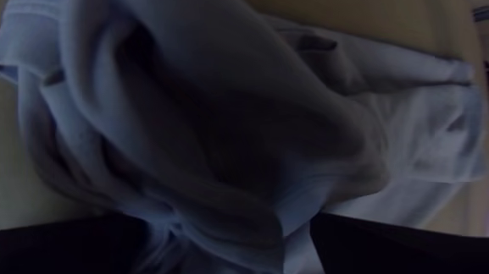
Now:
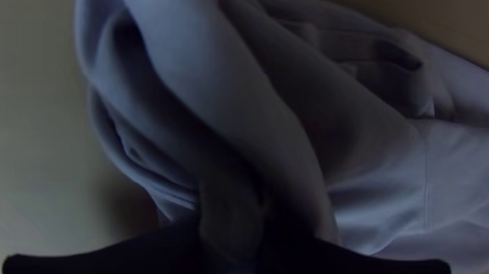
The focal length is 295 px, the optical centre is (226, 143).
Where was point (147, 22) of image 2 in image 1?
moved
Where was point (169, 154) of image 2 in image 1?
moved
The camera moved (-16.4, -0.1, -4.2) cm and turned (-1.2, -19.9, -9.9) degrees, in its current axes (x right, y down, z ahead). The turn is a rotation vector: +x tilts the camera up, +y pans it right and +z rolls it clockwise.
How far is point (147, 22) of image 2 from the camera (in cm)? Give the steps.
Match in image 1: it moved, so can't triangulate
Depth: about 8.5 cm
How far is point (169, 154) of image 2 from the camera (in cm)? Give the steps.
Match in image 1: it moved, so can't triangulate
Depth: about 9.9 cm
